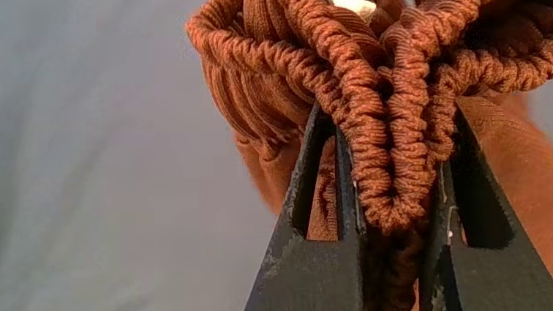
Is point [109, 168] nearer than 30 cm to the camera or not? No
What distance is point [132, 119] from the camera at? About 52.1 cm
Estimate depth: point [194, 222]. About 47.3 cm
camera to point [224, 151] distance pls About 49.0 cm
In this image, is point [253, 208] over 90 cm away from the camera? No
